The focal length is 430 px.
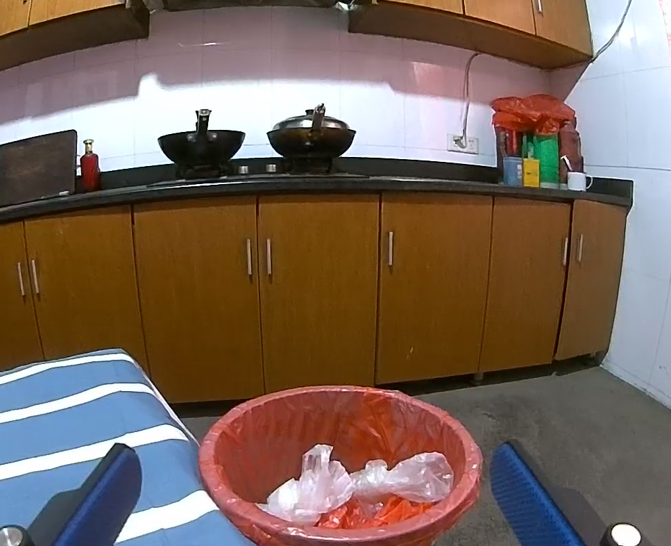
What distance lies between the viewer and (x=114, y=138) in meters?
1.59

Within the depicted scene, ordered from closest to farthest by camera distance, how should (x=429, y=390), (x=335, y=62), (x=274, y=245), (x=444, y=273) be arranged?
(x=274, y=245) → (x=444, y=273) → (x=429, y=390) → (x=335, y=62)

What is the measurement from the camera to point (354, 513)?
1.277 feet

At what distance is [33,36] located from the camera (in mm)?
1178

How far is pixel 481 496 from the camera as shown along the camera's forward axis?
3.104 ft

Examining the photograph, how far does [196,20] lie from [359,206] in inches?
46.25

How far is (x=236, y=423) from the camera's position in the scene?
443mm

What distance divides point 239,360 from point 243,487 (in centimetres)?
91.7

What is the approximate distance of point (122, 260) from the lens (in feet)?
3.87

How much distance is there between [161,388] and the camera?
1.28m

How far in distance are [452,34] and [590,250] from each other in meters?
1.10

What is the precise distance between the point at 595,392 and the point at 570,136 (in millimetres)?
1148

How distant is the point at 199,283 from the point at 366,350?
1.920ft

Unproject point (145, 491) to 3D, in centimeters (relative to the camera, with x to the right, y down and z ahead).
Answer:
(-16.8, 18.8, 31.3)

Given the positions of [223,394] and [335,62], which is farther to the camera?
[335,62]

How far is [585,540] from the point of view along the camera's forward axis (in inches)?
2.49

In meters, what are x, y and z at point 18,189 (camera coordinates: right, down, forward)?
(-1.362, -0.414, 1.460)

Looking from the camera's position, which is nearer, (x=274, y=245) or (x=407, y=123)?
(x=274, y=245)

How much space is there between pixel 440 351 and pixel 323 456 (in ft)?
3.79

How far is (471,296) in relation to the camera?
1.45 m

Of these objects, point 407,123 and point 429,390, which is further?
point 407,123

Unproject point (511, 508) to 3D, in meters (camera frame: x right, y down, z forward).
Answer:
(0.048, 0.061, 0.095)

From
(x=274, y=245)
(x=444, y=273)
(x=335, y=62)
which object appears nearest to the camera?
(x=274, y=245)
